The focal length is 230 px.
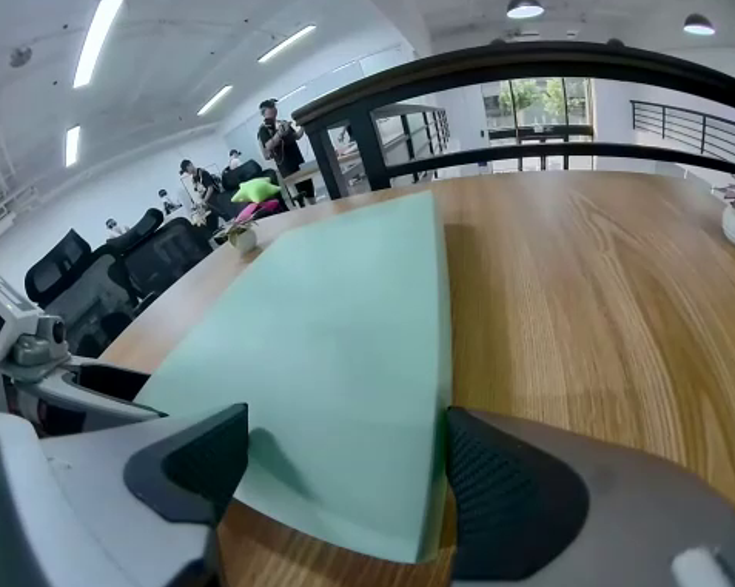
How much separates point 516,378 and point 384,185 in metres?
0.598

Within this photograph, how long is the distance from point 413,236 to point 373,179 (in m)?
0.528

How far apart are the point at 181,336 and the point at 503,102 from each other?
7.725 meters

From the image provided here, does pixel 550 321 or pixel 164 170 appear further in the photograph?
pixel 164 170

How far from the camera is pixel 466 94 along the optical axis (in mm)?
4712

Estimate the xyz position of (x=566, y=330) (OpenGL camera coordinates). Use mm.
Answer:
(137, -25, -133)

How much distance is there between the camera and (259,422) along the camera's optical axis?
0.093 m

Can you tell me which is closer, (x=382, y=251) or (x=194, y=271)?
(x=382, y=251)

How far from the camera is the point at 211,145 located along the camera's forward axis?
14.977ft

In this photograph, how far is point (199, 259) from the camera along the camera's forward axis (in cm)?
104.8

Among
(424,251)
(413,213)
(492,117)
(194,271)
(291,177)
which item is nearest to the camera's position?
(424,251)

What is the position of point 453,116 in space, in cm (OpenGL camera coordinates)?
(237.8, 473.0, -518.7)

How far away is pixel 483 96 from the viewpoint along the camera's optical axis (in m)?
4.699

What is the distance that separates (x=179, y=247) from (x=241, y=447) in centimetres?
135.9

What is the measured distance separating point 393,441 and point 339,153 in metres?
2.174

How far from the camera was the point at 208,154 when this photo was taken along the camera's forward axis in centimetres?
454.2

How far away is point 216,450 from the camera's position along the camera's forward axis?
0.058 meters

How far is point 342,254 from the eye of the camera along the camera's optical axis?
0.535 ft

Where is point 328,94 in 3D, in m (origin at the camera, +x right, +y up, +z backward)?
(-0.090, 0.503, -0.475)

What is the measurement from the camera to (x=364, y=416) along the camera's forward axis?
8.5 centimetres

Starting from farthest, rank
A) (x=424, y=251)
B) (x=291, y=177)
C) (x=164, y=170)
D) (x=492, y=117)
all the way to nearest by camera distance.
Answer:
1. (x=492, y=117)
2. (x=164, y=170)
3. (x=291, y=177)
4. (x=424, y=251)

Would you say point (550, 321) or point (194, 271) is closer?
point (550, 321)

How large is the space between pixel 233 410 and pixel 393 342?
7.3 centimetres
